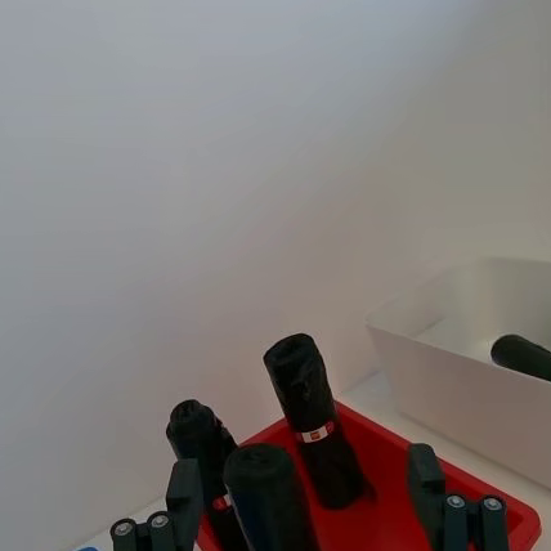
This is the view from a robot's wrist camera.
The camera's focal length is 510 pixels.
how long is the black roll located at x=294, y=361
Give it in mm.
159
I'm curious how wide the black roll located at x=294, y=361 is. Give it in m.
0.038
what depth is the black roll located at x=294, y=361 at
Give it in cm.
39.3
